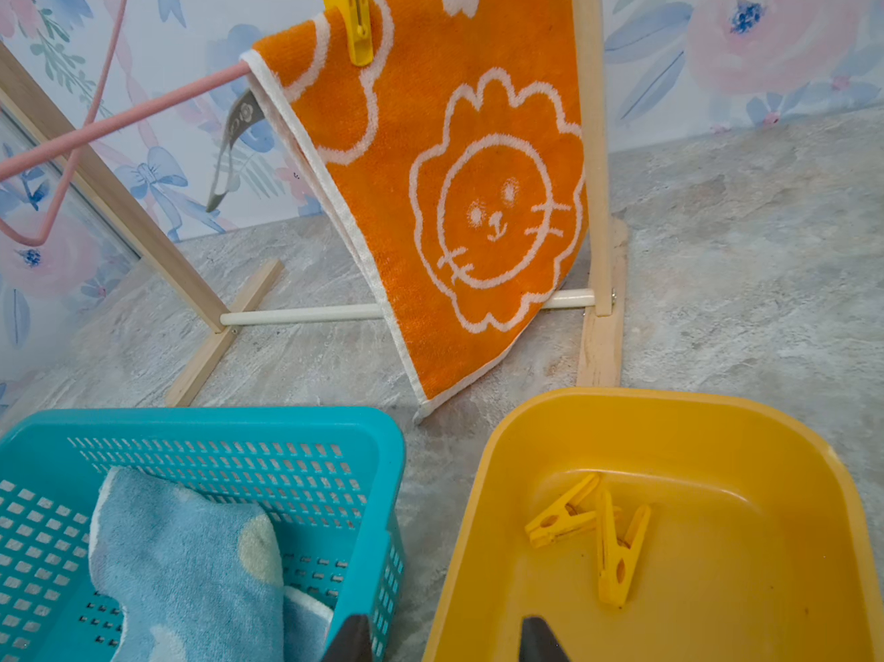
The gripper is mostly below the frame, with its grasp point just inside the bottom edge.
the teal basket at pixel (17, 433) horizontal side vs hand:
left
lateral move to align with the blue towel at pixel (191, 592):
left 15.4 cm
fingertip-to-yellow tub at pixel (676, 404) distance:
18.9 cm
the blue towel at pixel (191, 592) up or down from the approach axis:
down
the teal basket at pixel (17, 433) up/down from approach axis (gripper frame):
down 10.1 cm
